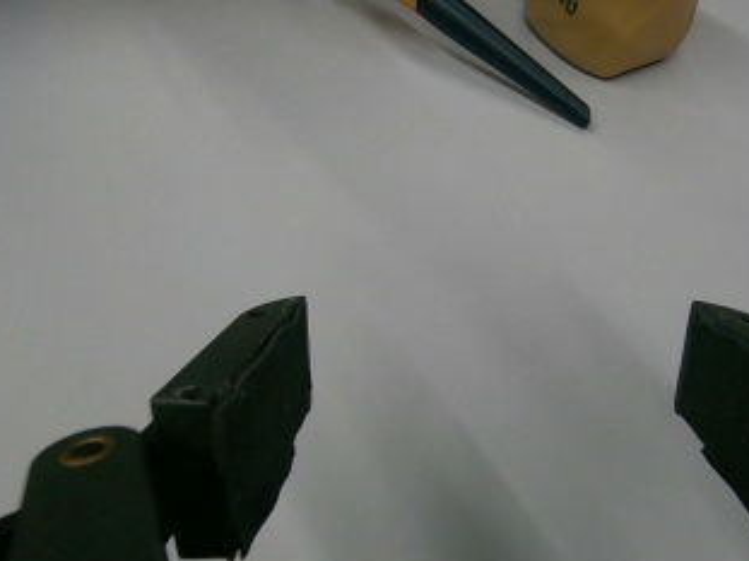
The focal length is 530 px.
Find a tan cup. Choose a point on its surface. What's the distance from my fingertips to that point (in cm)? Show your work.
Where the fingertips would meet: pixel (483, 319), depth ≈ 11.2 cm
Tan cup: pixel (610, 37), depth ≈ 23.5 cm
Forward = object depth − fingertip depth = 23.5 − 11.2 = 12.3 cm
Right of the fingertips ≈ 6.7 cm
Down from the fingertips ≈ -12.0 cm
Straight-line distance = √(forward² + right² + down²) = √(12.3² + 6.7² + (-12.0)²) = 18.4 cm
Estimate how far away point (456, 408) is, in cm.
16.0
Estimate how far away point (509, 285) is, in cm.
18.5
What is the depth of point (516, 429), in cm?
15.7
